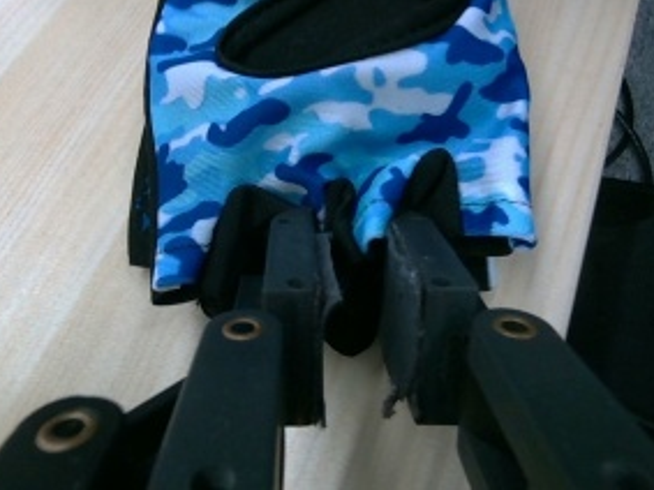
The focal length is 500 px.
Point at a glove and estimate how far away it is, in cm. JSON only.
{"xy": [336, 91], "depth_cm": 11.5}
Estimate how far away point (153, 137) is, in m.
0.119
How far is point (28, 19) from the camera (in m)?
0.189
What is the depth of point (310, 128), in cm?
11.7
